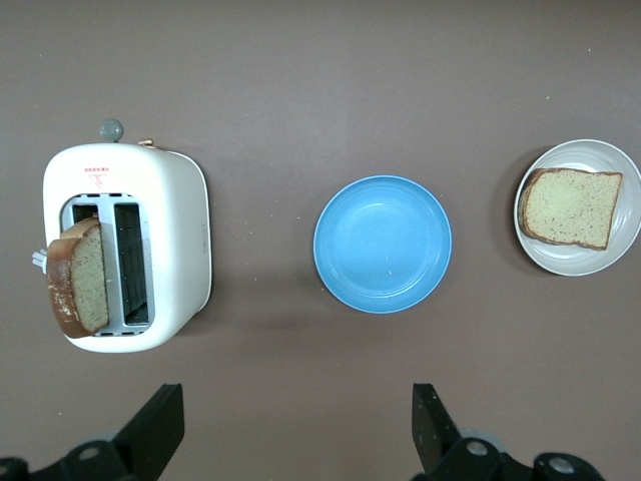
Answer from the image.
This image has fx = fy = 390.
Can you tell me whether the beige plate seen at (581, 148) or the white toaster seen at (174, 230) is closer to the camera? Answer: The white toaster.
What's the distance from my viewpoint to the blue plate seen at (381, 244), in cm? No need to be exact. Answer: 57 cm.
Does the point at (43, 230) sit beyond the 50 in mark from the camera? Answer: No.
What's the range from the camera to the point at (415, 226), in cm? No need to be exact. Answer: 57 cm.
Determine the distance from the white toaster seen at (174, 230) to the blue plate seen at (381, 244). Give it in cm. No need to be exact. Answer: 29 cm.
